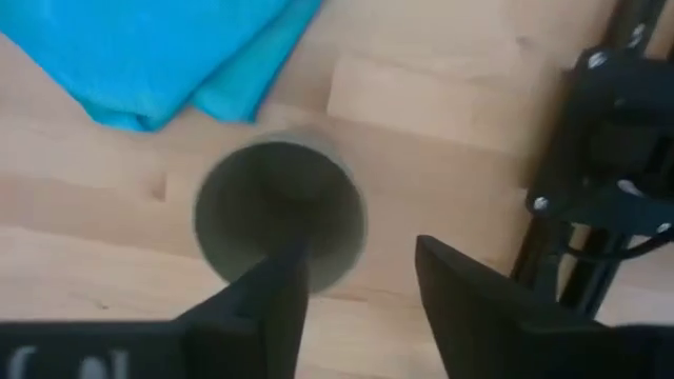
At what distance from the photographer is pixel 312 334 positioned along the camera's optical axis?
1.069 ft

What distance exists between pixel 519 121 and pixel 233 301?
27.9 cm

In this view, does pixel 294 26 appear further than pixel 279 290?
Yes

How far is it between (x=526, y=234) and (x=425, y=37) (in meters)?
0.19

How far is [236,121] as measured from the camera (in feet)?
0.88

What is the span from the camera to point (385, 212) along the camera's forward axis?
0.29 metres

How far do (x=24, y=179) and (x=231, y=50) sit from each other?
0.686 ft

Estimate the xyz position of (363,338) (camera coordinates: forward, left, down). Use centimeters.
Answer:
(32.8, -2.7, 14.4)

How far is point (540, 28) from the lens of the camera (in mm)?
252

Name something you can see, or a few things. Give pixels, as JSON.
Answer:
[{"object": "green cup", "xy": [280, 212]}]

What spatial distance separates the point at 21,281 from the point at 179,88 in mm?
242

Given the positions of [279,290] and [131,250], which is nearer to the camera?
[279,290]

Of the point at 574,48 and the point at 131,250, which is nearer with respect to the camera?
the point at 574,48

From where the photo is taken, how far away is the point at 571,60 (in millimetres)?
259

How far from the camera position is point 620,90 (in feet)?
0.78

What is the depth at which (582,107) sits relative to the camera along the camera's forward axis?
0.24 m

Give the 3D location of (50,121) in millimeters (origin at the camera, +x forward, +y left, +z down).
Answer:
(266, 225, -53)

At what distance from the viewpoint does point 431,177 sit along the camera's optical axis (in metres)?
0.28
